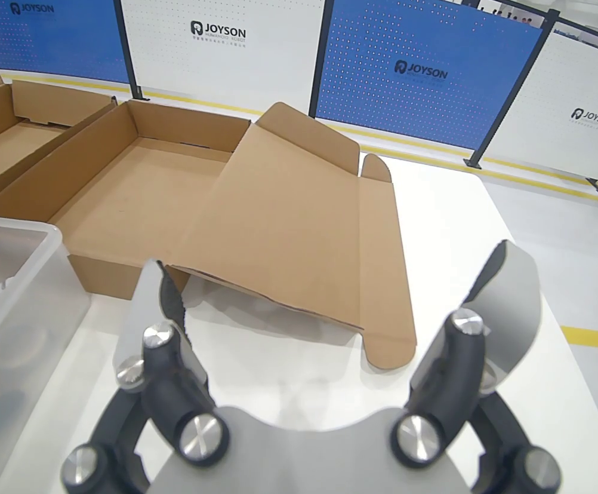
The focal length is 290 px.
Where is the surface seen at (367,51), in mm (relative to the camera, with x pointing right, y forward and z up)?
(491, 1978, 1401)

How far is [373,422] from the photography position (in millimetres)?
60

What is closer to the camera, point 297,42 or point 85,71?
point 297,42

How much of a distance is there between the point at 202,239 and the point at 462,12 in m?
2.375

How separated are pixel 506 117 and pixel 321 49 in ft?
5.001

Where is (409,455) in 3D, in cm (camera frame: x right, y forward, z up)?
(2.1, 5.2, -4.0)

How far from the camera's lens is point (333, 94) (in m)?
2.230

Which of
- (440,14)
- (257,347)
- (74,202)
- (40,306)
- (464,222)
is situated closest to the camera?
(40,306)

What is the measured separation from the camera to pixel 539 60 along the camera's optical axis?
1.778 metres

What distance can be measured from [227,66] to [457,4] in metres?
1.665

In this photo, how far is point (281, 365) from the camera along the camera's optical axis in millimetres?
281

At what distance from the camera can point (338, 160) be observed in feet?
1.630

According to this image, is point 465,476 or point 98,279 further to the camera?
point 98,279

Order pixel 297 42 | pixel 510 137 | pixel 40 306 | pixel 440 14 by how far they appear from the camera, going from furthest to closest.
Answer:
pixel 510 137, pixel 297 42, pixel 440 14, pixel 40 306

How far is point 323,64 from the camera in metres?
2.093

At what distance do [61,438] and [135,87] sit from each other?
9.512 feet

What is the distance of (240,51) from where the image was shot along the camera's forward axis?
211.8cm

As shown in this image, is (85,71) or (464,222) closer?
(464,222)

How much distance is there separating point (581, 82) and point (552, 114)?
27.0 cm

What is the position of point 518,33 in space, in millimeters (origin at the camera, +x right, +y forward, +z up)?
(1467, 1711, 1428)

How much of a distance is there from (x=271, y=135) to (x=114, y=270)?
0.308 meters

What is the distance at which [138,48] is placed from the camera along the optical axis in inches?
86.41

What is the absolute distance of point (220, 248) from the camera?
11.46 inches
